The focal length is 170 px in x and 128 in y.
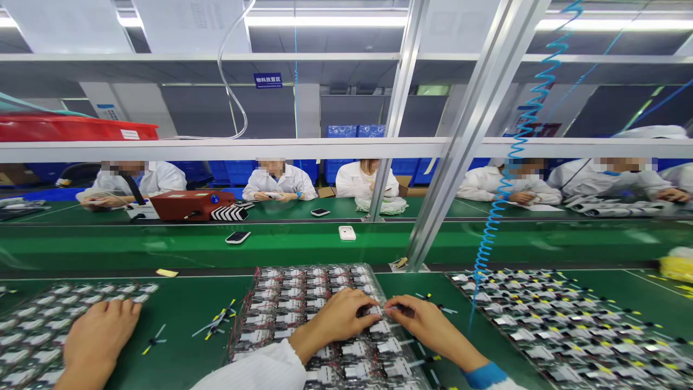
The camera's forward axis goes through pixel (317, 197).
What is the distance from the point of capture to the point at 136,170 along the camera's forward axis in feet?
3.442

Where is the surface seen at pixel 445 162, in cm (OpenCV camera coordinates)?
(26.8, -9.8, 35.8)

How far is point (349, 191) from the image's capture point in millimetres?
1213

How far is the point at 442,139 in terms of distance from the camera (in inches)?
14.09

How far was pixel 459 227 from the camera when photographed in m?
1.508

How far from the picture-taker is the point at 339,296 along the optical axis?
0.342 metres

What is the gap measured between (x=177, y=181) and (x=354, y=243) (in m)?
1.365

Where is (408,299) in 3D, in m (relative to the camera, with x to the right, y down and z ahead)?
(0.173, 0.256, 0.322)

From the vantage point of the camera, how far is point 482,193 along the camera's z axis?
1183mm

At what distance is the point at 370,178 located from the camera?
1138mm

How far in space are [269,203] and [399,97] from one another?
39.34 inches

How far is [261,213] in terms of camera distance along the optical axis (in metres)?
1.077

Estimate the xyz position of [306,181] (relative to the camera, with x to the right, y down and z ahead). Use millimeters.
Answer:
(-78, -147, 1155)

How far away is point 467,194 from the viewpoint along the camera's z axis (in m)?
1.218
